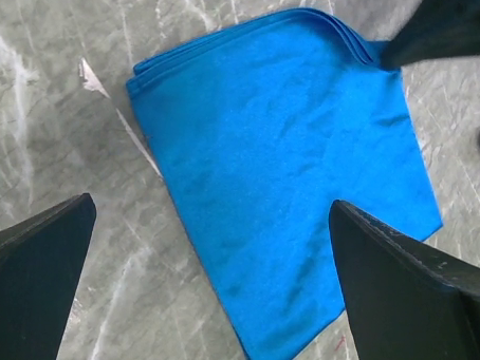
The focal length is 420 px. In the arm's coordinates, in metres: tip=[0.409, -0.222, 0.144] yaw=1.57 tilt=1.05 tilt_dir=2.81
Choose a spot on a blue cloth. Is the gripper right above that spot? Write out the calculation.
Blue cloth: at (273, 117)
Where the gripper would land: (117, 198)
Offset right in the image ≈ 0.116 m
Offset up in the image ≈ 0.062 m
Image right, in the arm's axes = (cos(yaw), sin(yaw)) = (cos(1.57), sin(1.57)) = (0.001, 1.000)
Image up, in the arm's axes = (-sin(yaw), cos(yaw)) = (-1.000, 0.001)
Move = offset right × image right + offset up × image up = 0.116 × (0.001, 1.000) + 0.062 × (-1.000, 0.001) = (-0.062, 0.116) m
Target = tip + move = (0.409, -0.222) + (-0.062, 0.116) = (0.347, -0.106) m
Length of the move = √((-0.062)² + 0.116²) = 0.132 m
Lined up (within 0.02 m)? 0.132 ≥ 0.02, so no
